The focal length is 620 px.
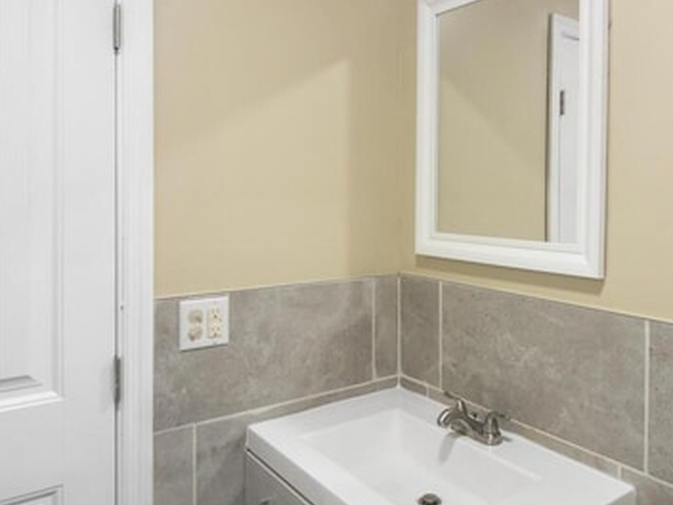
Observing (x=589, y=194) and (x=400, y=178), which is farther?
(x=400, y=178)

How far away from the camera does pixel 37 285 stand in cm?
132

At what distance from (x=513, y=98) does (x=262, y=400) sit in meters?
0.96

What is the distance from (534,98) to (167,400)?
1.08 m

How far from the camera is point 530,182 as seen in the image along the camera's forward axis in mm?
1397

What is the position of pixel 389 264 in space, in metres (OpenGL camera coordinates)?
(0.16, -0.04, -1.79)

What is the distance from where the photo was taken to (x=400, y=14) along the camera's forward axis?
1803 millimetres

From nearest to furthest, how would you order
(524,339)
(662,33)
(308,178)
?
(662,33) < (524,339) < (308,178)

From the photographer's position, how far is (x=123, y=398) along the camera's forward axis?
1407mm

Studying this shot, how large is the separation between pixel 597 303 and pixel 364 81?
2.94 feet

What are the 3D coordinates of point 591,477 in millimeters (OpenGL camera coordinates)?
(522, -459, -1195)

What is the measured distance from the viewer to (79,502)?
137cm

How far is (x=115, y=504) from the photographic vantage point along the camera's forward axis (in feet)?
4.61

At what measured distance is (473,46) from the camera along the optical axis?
1566mm

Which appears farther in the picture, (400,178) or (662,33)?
(400,178)

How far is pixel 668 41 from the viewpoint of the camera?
1111mm

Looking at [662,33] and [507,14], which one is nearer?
[662,33]

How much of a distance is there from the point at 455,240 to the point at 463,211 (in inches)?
3.0

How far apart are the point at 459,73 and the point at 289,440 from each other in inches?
39.6

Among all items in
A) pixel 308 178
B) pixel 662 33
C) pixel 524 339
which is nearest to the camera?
pixel 662 33

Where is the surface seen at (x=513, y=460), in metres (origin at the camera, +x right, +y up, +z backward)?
(0.39, -0.46, -1.31)

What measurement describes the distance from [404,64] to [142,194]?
83cm

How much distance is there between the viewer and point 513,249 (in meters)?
1.42
